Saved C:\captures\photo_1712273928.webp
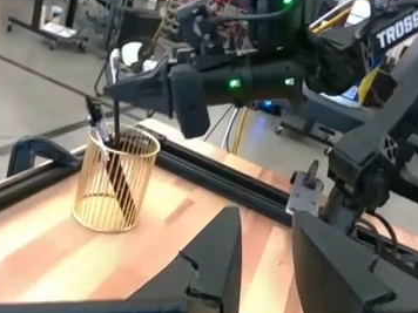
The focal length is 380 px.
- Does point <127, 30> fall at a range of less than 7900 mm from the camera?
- yes
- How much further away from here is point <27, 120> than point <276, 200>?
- Just about 1761 mm.
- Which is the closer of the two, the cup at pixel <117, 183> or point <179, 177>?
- I'd say the cup at pixel <117, 183>.
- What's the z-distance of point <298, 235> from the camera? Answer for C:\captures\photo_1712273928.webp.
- I'd say 92 mm.
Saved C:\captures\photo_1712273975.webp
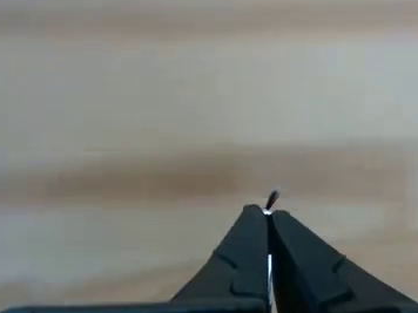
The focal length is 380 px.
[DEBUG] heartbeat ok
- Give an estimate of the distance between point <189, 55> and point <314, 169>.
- Straight line: 69 mm.
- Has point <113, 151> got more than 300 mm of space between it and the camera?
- no
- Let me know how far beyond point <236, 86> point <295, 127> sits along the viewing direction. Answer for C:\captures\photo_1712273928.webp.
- Point <295, 127> is 3034 mm farther back.
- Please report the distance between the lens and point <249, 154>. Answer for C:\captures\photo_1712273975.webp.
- 155 mm.
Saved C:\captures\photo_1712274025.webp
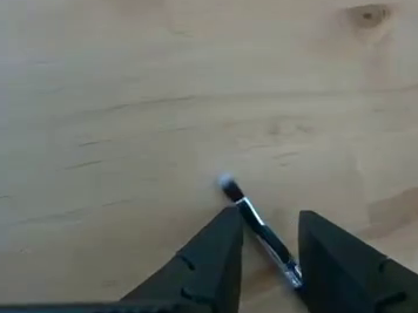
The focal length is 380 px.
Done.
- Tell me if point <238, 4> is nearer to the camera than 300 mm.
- yes
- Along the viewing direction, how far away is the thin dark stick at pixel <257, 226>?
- 110 mm, roughly.
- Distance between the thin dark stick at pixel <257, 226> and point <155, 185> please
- It comes to 32 mm.
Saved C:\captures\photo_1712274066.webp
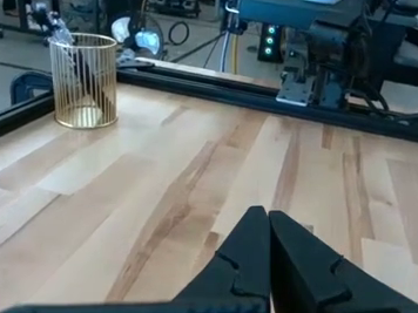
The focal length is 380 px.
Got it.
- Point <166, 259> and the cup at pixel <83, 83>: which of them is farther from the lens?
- That's the cup at pixel <83, 83>.
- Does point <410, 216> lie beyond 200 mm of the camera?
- yes
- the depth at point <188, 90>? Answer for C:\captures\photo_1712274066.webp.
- Somewhere near 626 mm.
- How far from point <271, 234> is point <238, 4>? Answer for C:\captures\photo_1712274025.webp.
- About 70 mm, straight-line.
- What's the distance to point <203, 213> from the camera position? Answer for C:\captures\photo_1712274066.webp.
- The camera is 347 mm from point <203, 213>.
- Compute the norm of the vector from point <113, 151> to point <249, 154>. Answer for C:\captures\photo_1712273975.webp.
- They're about 54 mm apart.
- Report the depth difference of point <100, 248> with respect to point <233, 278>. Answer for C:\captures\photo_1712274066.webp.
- Point <100, 248> is farther by 229 mm.
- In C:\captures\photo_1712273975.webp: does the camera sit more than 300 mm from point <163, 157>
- no
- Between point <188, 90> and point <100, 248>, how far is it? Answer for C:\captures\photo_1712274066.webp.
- My estimate is 379 mm.
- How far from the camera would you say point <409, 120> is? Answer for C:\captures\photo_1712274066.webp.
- About 551 mm from the camera.
